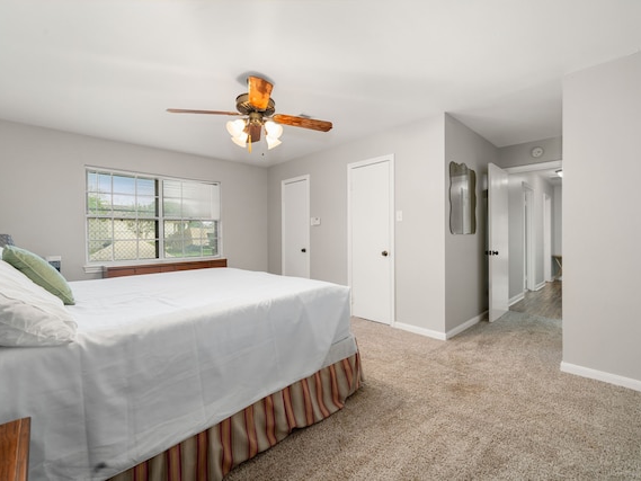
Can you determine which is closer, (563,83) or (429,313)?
(563,83)

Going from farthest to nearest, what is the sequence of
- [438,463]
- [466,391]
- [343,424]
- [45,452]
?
[466,391] → [343,424] → [438,463] → [45,452]

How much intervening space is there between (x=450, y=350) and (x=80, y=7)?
3.71m

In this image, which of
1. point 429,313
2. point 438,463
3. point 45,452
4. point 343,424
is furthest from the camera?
point 429,313

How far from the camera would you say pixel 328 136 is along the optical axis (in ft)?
12.7

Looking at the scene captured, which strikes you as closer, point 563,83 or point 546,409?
point 546,409

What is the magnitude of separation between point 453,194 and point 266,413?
9.30ft

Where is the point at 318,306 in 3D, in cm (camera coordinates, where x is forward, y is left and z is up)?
(196, 1, -43)

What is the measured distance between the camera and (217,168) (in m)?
4.93

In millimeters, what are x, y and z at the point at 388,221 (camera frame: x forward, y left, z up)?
(3664, -832, 234)

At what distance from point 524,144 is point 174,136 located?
467 cm

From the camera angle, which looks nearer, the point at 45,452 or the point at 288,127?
the point at 45,452

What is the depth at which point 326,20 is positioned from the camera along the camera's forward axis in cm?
180

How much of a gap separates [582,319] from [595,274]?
373 mm

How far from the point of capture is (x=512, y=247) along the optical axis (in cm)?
485

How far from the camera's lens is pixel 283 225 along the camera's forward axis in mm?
5223

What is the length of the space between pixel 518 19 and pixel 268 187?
4.33m

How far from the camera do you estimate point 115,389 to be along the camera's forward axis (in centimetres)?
119

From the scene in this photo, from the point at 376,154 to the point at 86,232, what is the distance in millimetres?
3740

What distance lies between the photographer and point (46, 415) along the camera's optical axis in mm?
1048

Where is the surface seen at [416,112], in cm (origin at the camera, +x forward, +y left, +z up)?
(313, -101, 134)

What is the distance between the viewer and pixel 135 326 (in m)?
1.30

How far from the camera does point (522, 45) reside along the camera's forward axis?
2.02 m
